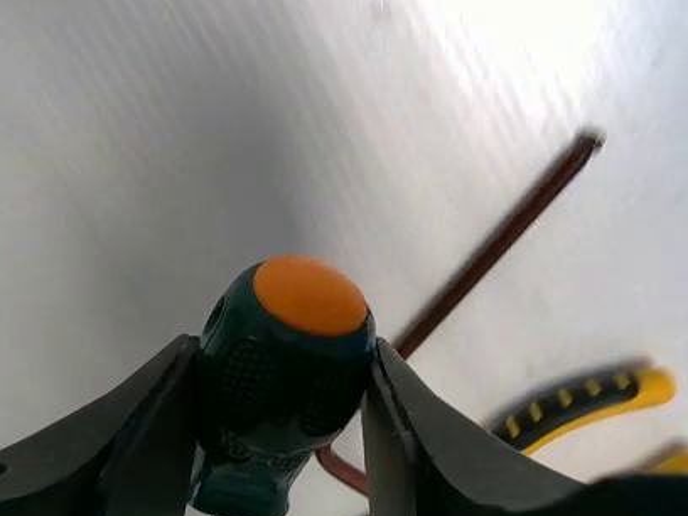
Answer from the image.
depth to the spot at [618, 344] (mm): 221
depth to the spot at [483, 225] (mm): 206
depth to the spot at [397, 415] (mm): 97
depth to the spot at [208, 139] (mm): 197
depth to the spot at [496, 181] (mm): 201
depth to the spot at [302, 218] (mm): 206
